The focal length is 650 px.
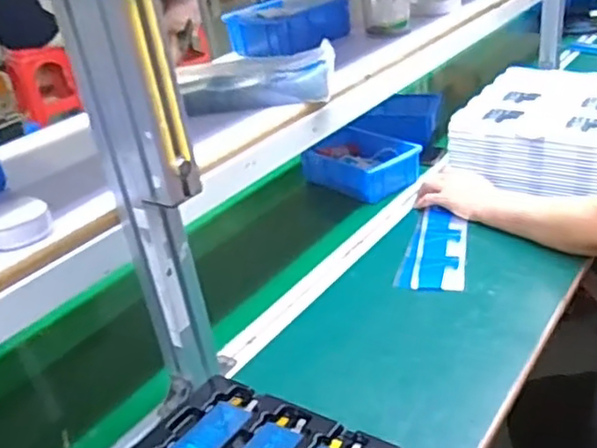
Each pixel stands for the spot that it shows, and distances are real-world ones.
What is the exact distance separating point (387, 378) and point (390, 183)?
44.1 centimetres

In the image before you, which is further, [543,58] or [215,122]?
[543,58]

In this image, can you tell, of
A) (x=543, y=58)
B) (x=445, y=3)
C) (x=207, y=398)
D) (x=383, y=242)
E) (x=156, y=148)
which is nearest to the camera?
(x=156, y=148)

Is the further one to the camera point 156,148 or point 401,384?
point 401,384

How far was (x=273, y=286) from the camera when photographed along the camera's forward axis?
90.3 cm

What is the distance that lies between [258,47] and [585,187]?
55.3 cm

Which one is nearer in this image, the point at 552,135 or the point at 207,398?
the point at 207,398

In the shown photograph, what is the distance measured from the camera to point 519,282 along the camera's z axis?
2.664 ft

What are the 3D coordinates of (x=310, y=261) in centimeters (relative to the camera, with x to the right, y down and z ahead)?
(2.1, 5.7, 95.0)

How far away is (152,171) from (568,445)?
2.732 feet

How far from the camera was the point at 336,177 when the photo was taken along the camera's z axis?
1.094 m

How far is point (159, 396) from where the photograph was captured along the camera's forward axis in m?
0.722

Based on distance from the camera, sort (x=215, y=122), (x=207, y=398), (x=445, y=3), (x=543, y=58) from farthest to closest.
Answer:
(x=543, y=58) > (x=445, y=3) > (x=215, y=122) > (x=207, y=398)

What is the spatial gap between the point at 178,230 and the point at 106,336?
382 millimetres

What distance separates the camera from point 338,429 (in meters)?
0.582

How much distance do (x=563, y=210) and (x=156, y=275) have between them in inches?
20.17

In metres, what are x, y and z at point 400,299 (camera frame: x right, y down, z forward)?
(0.134, 0.099, 0.823)

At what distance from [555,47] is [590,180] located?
623 mm

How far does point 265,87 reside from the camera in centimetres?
84.3

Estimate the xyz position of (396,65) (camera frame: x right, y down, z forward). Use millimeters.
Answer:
(152, -239, 992)

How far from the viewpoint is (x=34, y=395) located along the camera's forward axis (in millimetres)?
940

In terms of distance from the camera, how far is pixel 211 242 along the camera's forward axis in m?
1.066

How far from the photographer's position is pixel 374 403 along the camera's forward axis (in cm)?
66.9
